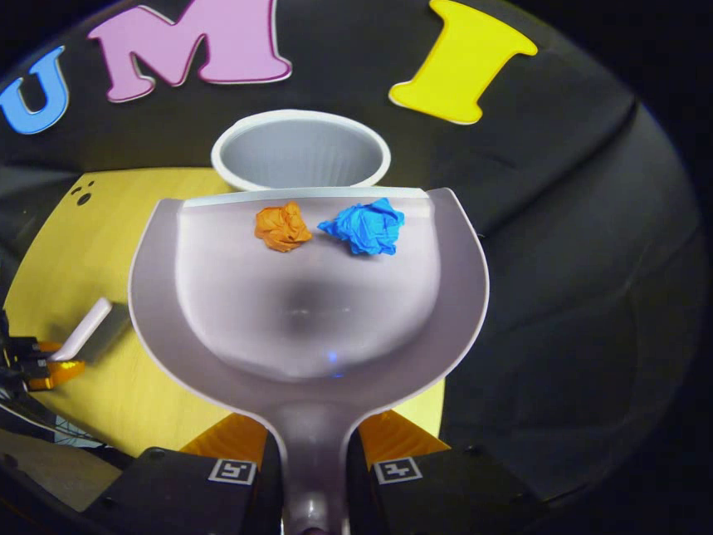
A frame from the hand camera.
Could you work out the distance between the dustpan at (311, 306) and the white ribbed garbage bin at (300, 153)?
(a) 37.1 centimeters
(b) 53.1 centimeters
(a)
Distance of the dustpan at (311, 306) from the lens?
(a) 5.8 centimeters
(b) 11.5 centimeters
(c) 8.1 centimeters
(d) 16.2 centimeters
(d)
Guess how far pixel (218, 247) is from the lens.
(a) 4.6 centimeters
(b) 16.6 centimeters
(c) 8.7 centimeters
(b)
